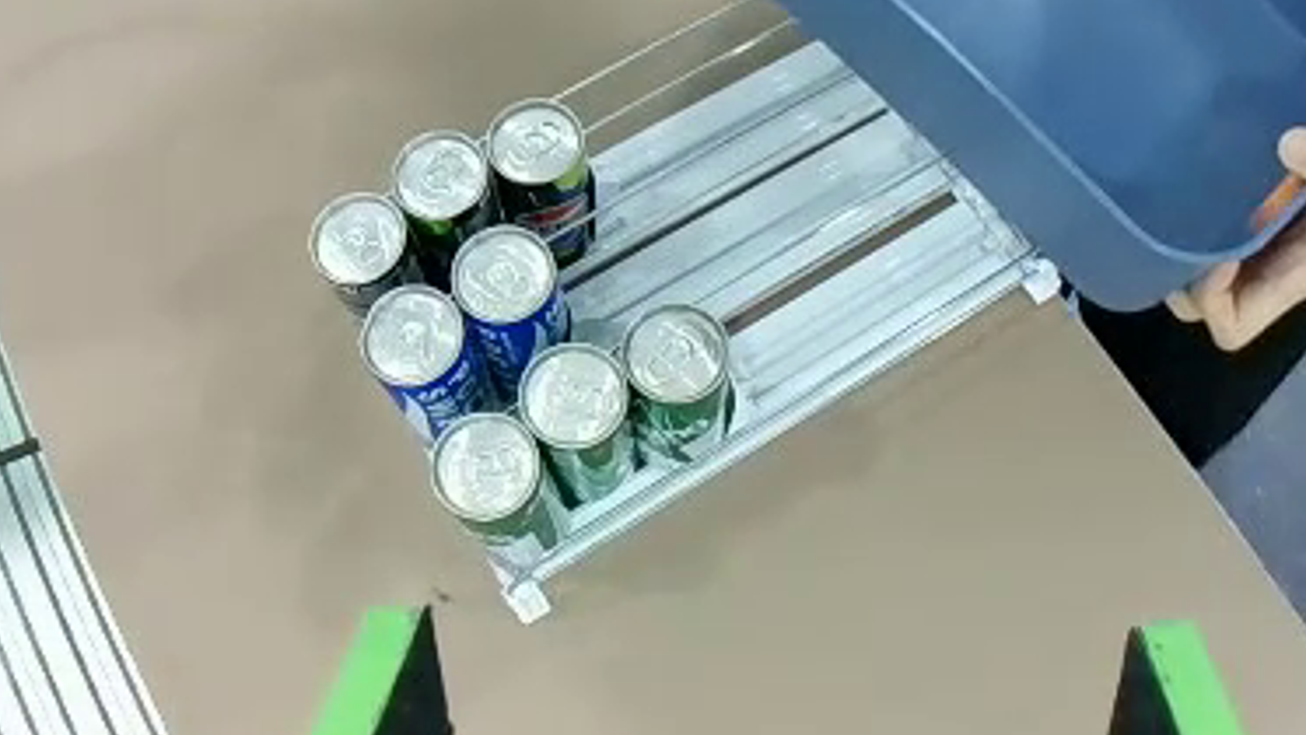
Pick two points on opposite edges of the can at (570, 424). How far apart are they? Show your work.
Real size ≈ 4.6 cm
Endpoints: (539, 440), (627, 398)
Size in pixels = √((627 − 539)² + (440 − 398)²) = 98 px
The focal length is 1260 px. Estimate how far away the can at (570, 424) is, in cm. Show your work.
Distance = focal length × real size ÷ size in pixels = 1260 × 4.6 ÷ 98 = 59.1 cm
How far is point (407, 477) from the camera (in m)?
0.71
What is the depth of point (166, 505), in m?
0.69
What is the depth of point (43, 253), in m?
0.75
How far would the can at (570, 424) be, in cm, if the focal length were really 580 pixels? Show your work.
Distance = focal length × real size ÷ size in pixels = 580 × 4.6 ÷ 98 = 27.2 cm
